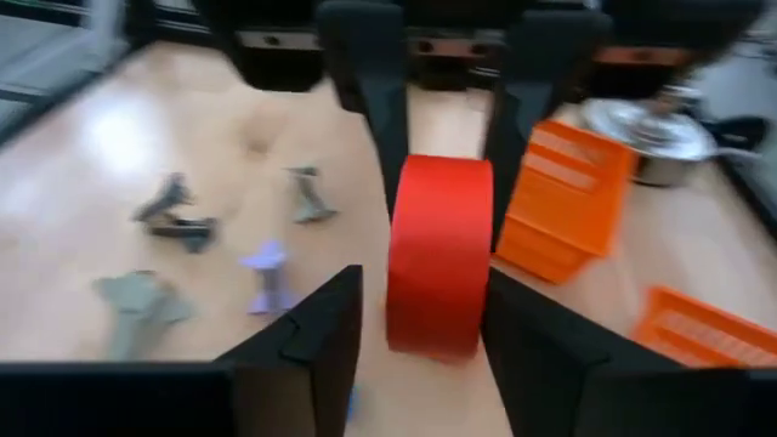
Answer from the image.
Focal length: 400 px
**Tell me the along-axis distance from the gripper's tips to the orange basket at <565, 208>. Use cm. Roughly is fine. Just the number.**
25

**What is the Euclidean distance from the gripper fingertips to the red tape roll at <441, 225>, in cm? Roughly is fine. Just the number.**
2

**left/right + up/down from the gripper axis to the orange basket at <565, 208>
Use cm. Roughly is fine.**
right 15 / down 7

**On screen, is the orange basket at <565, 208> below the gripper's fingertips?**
no

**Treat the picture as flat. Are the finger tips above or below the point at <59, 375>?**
above

